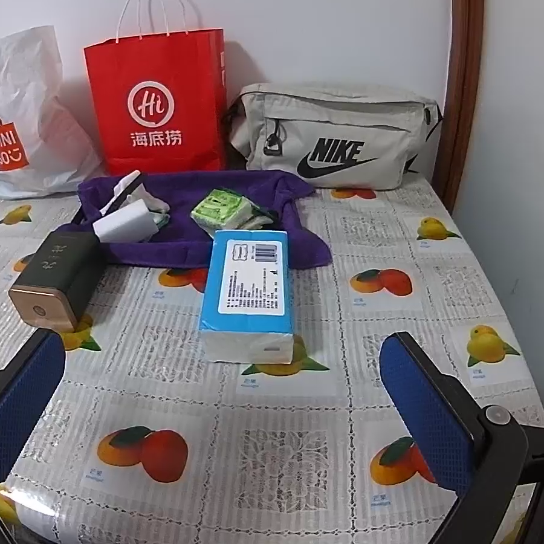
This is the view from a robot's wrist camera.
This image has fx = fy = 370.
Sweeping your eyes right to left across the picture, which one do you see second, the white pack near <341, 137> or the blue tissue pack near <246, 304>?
The blue tissue pack.
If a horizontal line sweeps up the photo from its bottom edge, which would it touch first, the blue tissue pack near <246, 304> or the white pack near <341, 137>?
The blue tissue pack.
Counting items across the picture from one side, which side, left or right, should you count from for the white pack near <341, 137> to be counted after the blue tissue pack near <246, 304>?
Left.
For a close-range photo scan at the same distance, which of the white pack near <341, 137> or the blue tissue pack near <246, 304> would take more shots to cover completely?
The white pack.
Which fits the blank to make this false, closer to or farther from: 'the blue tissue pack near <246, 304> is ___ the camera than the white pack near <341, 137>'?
Farther from.
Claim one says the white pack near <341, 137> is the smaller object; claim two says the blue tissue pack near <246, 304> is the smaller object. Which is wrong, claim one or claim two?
Claim one.
